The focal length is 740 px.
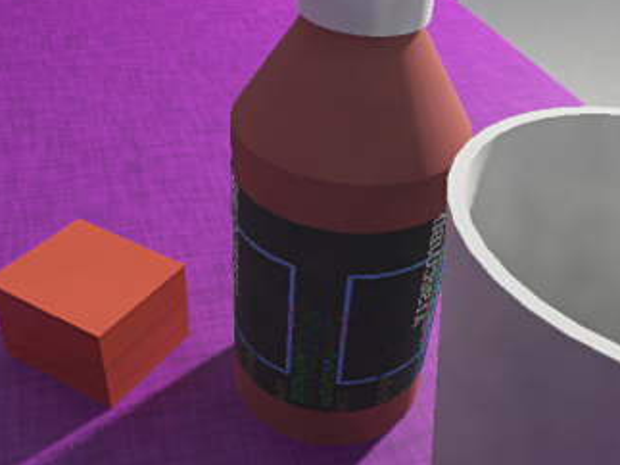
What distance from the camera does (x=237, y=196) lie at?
0.183m

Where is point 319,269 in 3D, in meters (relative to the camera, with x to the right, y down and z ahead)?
(0.002, 0.009, 0.174)

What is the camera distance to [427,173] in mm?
163

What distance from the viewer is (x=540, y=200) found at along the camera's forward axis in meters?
0.168

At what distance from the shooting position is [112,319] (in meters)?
0.208

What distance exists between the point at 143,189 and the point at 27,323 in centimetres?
10.6

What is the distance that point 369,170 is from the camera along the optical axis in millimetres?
159

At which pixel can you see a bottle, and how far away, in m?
(342, 193), 0.161 m

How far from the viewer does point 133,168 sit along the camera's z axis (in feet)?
1.074

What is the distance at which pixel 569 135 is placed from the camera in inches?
6.35

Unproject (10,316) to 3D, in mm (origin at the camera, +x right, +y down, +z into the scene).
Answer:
(-89, 25, 222)

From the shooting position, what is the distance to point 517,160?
15.8cm

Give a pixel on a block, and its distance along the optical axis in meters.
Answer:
(91,310), 0.211 meters

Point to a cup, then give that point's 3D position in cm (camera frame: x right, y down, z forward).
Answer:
(594,417), at (4.3, 2.8, 10.9)

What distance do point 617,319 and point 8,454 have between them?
0.169m
